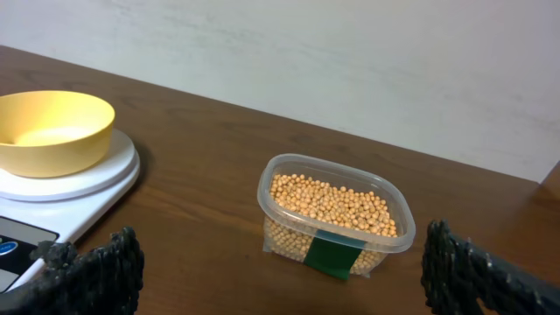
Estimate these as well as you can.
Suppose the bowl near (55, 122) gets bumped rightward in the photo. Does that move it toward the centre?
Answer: yes
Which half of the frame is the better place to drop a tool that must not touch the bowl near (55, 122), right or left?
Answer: right
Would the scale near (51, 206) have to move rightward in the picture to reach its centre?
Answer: yes
